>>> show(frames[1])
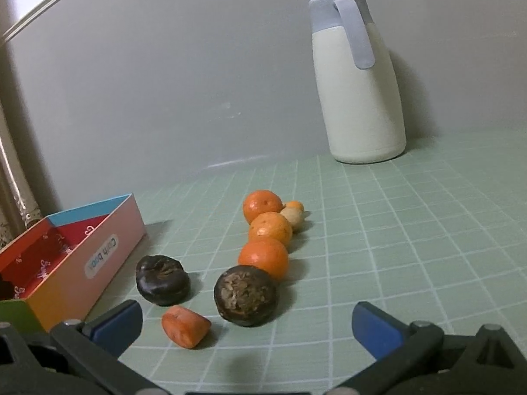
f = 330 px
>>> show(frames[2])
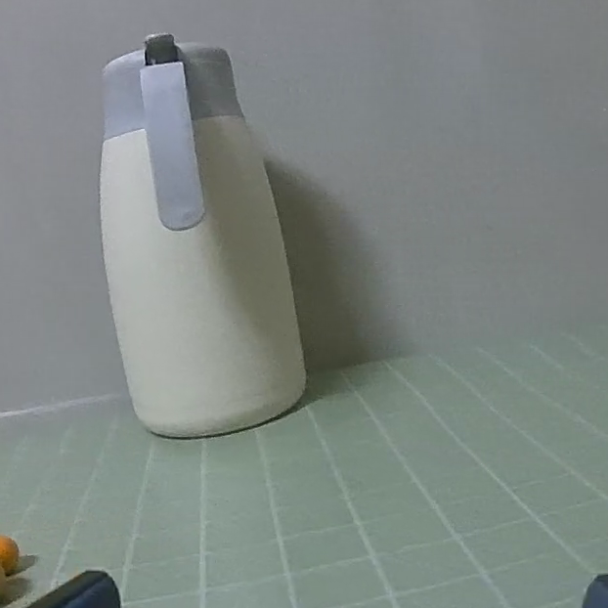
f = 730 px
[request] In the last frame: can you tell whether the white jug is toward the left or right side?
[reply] left
